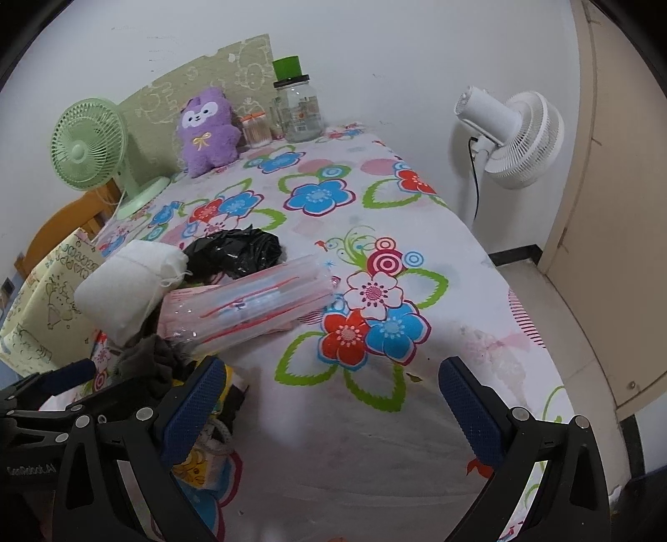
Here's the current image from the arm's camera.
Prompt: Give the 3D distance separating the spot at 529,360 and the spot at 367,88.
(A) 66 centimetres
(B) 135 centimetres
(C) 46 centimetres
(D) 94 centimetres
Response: (A)

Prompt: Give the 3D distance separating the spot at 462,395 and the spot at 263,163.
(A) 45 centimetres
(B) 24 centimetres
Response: (A)

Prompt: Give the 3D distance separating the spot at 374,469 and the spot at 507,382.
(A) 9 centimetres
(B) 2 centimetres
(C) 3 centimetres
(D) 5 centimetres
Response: (A)

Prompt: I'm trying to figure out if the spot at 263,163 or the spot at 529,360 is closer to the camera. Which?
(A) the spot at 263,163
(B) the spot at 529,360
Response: (B)

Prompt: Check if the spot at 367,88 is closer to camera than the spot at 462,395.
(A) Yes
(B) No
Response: (B)

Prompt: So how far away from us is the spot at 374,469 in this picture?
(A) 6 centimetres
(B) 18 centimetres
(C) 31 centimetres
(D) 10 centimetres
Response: (D)

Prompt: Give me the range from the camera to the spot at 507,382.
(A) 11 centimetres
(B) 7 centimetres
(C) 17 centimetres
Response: (A)

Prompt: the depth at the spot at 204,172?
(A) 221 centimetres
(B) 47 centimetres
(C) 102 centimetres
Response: (B)

